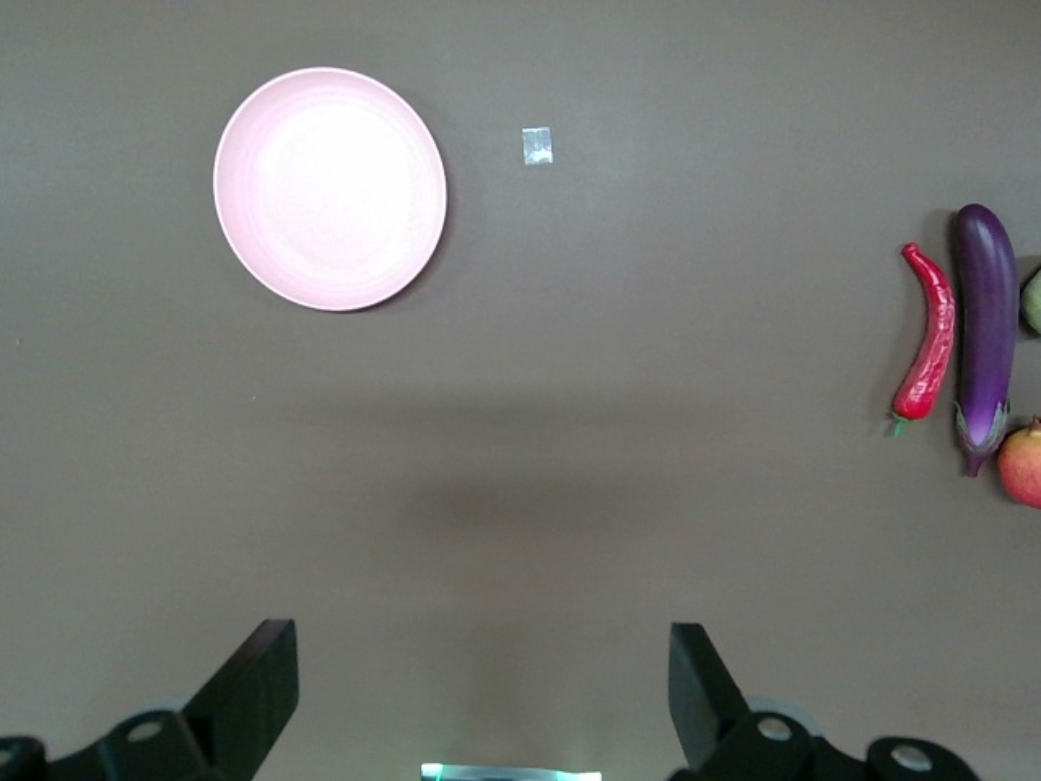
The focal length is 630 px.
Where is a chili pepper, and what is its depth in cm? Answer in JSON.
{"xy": [916, 397], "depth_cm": 56.8}
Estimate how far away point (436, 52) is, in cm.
53.0
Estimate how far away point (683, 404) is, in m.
0.593
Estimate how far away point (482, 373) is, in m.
0.587
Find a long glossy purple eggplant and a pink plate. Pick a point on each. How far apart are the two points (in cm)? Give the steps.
Long glossy purple eggplant: at (984, 256), depth ≈ 53.5 cm
Pink plate: at (331, 199), depth ≈ 55.0 cm
Gap across the image ≈ 56.6 cm
Depth gap = 55.0 − 53.5 = 1.5 cm
Total distance = √(gap across the image² + depth gap²) = √(56.6² + 1.5²) = 56.6 cm
